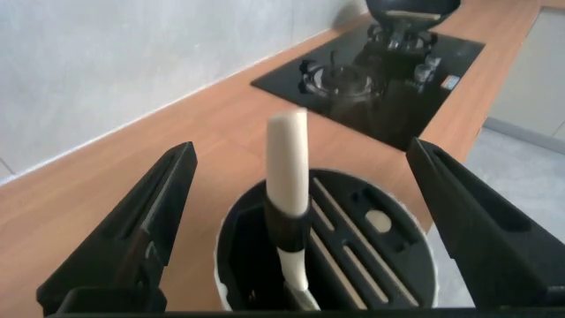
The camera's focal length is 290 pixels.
Please estimate how far the point at <117, 41> lies from the point at <23, 251>.
[A] 18.0 cm
[B] 38.9 cm
[B]
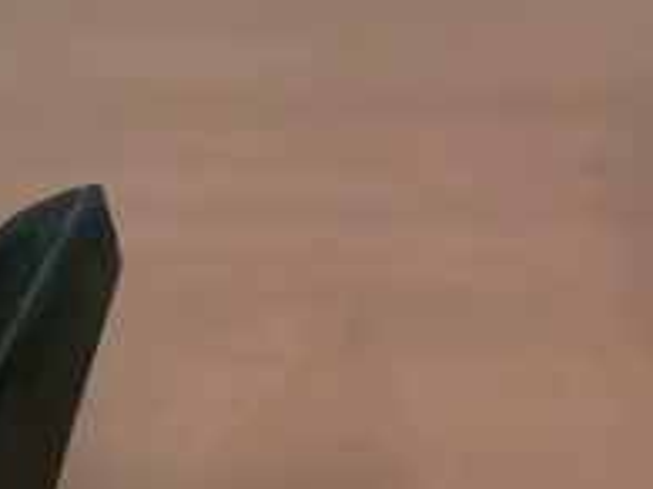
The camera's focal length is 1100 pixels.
Please estimate how far the point at <266, 175> lies from the point at <433, 366>.
[A] 3.1 cm
[B] 14.7 cm
[C] 6.8 cm
[B]
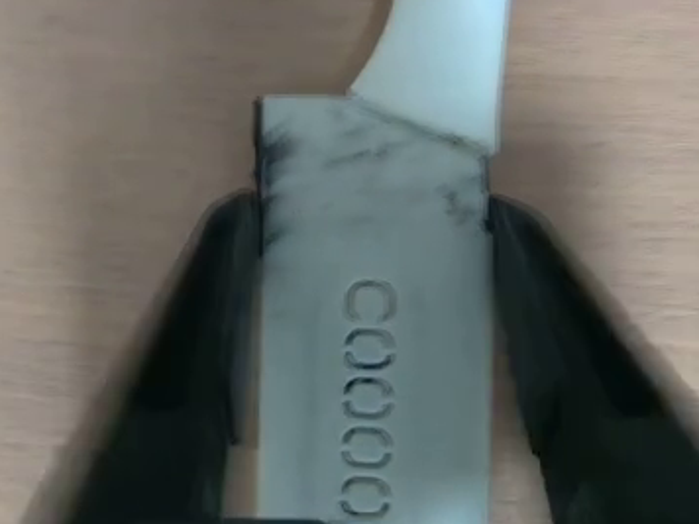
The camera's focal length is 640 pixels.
Please estimate how far the point at <407, 252> lies from the point at <501, 513>.
[A] 10.6 cm
[B] 5.3 cm
[B]
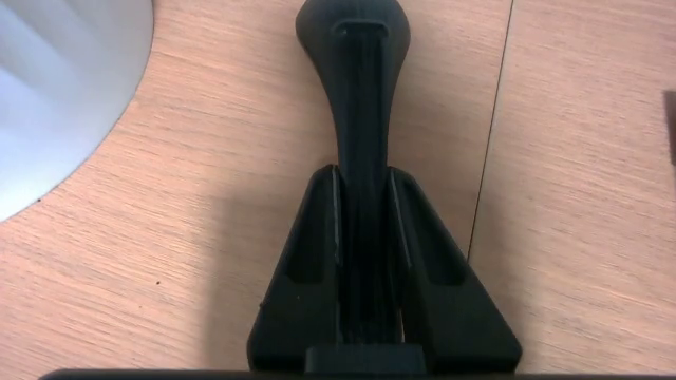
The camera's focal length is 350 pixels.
Please estimate how far the point at <560, 206> lies from the point at <530, 107>.
[A] 7.2 cm
[B] 11.6 cm
[C] 4.5 cm
[D] 18.5 cm
[C]
